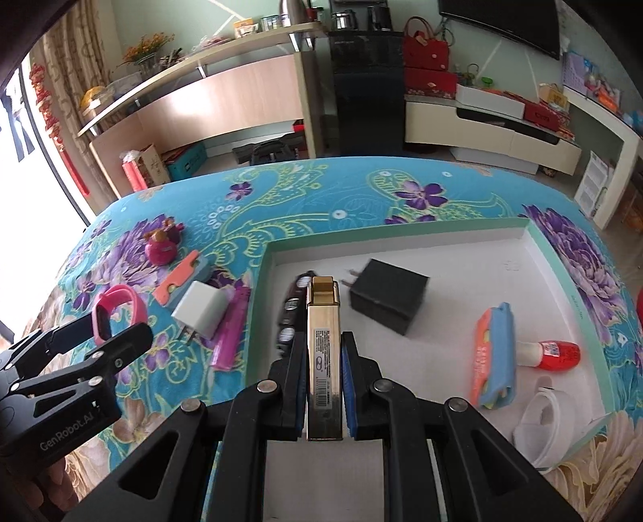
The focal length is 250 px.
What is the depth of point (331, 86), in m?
1.086
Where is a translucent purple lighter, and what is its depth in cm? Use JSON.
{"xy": [231, 333], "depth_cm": 19.7}
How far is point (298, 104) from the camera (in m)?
1.096
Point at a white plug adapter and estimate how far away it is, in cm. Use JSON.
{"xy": [201, 315], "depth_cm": 19.2}
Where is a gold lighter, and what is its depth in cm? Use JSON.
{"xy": [323, 349], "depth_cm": 10.6}
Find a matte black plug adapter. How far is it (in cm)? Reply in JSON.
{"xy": [388, 295], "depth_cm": 17.0}
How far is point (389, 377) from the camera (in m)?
0.160
